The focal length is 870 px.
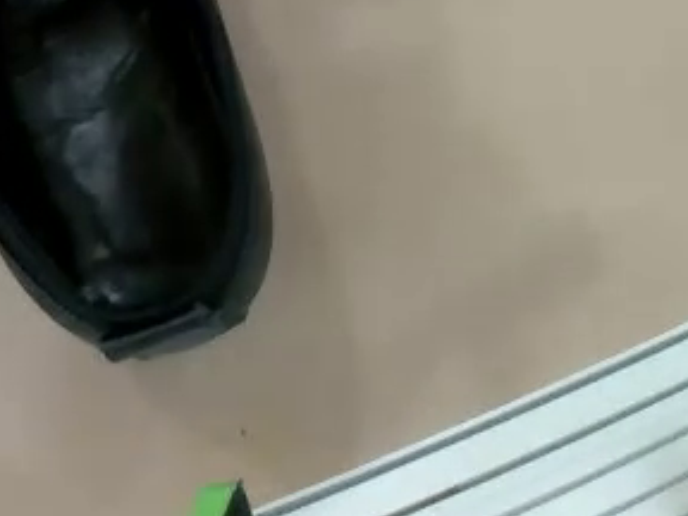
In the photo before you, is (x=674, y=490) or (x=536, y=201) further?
(x=674, y=490)

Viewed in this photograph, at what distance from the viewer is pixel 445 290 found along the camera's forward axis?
0.948 ft

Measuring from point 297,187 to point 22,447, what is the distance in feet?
0.423

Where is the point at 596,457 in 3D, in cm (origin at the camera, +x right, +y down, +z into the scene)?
(14.1, 11.5, 47.2)

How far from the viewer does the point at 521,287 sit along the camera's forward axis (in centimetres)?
29.3

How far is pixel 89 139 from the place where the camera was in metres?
0.235

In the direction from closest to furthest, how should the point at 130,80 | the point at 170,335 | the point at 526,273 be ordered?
1. the point at 170,335
2. the point at 130,80
3. the point at 526,273

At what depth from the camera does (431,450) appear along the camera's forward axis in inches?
17.90

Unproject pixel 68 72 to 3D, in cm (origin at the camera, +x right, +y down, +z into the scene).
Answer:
(-7.9, -5.1, 23.4)

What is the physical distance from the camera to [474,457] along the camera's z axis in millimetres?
459

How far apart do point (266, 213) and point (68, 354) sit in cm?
10.2

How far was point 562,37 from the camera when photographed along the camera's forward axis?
274mm

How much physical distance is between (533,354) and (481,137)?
3.15 inches

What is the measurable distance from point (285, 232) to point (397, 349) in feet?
0.182

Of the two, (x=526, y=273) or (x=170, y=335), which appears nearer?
(x=170, y=335)

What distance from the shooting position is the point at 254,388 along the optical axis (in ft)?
0.940

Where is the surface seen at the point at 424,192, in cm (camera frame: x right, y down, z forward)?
(2.6, -2.1, 28.0)

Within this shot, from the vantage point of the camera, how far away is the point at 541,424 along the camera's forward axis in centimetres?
46.0

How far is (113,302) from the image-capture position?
0.208 metres

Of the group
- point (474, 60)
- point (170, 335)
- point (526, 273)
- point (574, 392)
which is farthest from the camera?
point (574, 392)

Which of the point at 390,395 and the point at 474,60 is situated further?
the point at 390,395

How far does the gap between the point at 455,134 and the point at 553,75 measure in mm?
39
